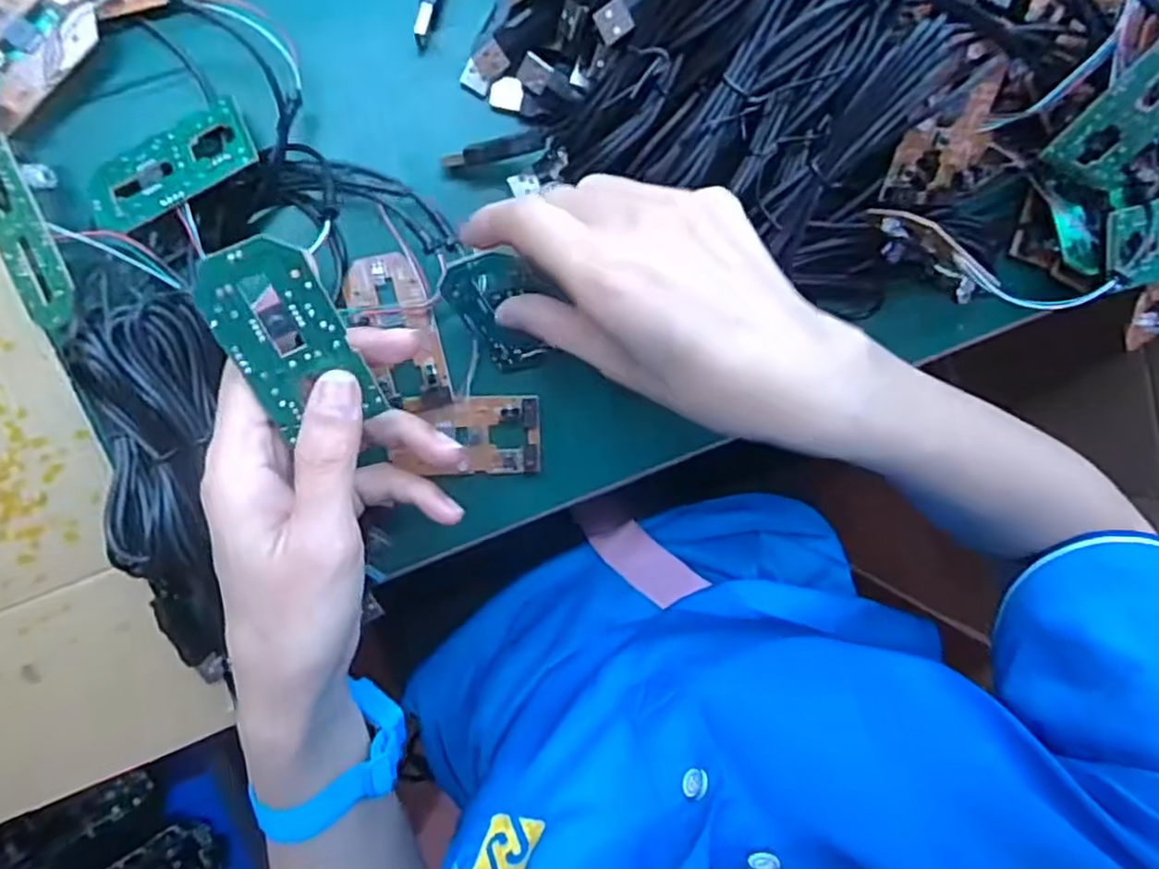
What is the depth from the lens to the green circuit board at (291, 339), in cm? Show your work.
Edge pixels: (263, 236), (365, 418)
Actual size parallel to the image plane ≈ 6.7 cm
Size in the image = √((365 − 263)² + (418 − 236)²) = 209 px
Focal length ≈ 720 px
Distance from the camera = focal length × actual size ÷ size in the image = 720 × 6.7 ÷ 209 = 23.1 cm
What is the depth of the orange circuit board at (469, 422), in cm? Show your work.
Edge pixels: (389, 454), (541, 453)
Actual size parallel to the image plane ≈ 6.9 cm
Size in the image = √((541 − 389)² + (454 − 453)²) = 152 px
Distance from the camera = focal length × actual size ÷ size in the image = 720 × 6.9 ÷ 152 = 32.7 cm
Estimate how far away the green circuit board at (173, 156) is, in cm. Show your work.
Edge pixels: (93, 211), (247, 125)
Actual size parallel to the image plane ≈ 7.0 cm
Size in the image = √((247 − 93)² + (211 − 125)²) = 176 px
Distance from the camera = focal length × actual size ÷ size in the image = 720 × 7.0 ÷ 176 = 28.6 cm
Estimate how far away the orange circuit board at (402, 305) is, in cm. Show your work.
Edge pixels: (379, 254), (416, 411)
Actual size parallel to the image plane ≈ 7.1 cm
Size in the image = √((416 − 379)² + (411 − 254)²) = 161 px
Distance from the camera = focal length × actual size ÷ size in the image = 720 × 7.1 ÷ 161 = 31.8 cm
